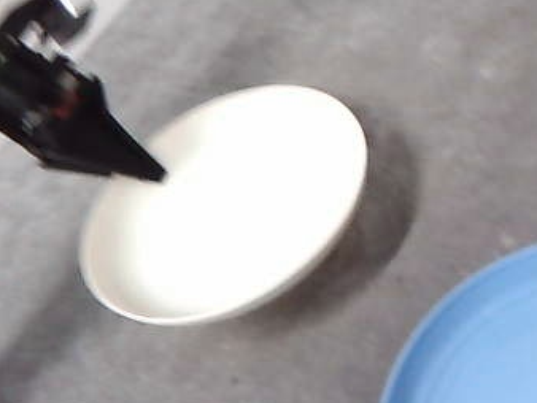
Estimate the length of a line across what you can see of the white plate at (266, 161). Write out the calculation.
True size ≈ 19.3 cm
Edge pixels: (115, 310), (341, 103)
Size in the image = √((341 - 115)² + (310 - 103)²) = 306 px
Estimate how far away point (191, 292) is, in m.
0.463
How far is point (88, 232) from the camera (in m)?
0.479
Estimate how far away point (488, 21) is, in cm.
51.8
